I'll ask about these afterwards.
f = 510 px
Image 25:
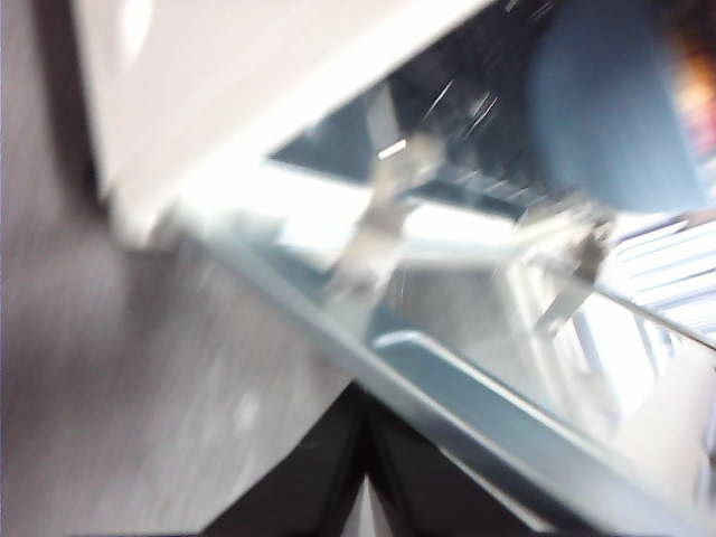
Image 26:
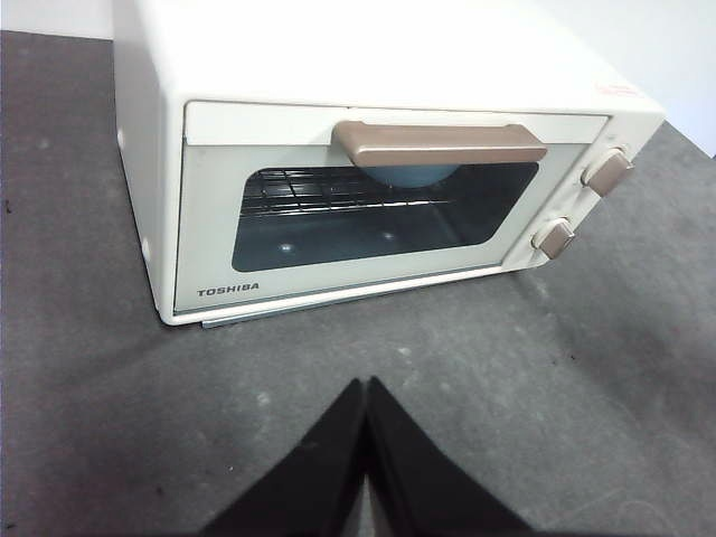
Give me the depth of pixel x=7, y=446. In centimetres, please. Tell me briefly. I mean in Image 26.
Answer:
Measured from the camera, pixel x=7, y=446 is 29.5 cm away.
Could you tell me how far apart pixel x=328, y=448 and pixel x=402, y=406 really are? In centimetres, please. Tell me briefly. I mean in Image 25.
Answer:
Straight-line distance, pixel x=328, y=448 to pixel x=402, y=406: 1.8 cm.
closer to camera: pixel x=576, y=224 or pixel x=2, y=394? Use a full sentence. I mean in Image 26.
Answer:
For pixel x=576, y=224 versus pixel x=2, y=394, closer to the camera is pixel x=2, y=394.
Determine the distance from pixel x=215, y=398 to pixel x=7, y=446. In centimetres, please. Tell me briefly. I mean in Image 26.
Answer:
The distance of pixel x=215, y=398 from pixel x=7, y=446 is about 12.0 cm.
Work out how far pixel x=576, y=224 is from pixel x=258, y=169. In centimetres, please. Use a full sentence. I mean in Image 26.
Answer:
A string stretched from pixel x=576, y=224 to pixel x=258, y=169 would measure 31.9 cm.
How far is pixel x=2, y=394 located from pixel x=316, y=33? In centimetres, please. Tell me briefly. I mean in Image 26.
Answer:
Between pixel x=2, y=394 and pixel x=316, y=33, the distance is 29.1 cm.
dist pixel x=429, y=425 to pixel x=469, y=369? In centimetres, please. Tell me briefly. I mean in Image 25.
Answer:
The estimated distance from pixel x=469, y=369 to pixel x=429, y=425 is 2.3 cm.
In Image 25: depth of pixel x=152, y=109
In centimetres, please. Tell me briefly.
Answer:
The scene depth at pixel x=152, y=109 is 13.0 cm.
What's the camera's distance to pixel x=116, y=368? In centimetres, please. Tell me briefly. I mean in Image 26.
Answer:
Pixel x=116, y=368 lies at roughly 34.6 cm from the camera.
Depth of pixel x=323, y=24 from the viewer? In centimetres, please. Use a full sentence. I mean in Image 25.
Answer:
The distance between the camera and pixel x=323, y=24 comes out to 10.0 cm.
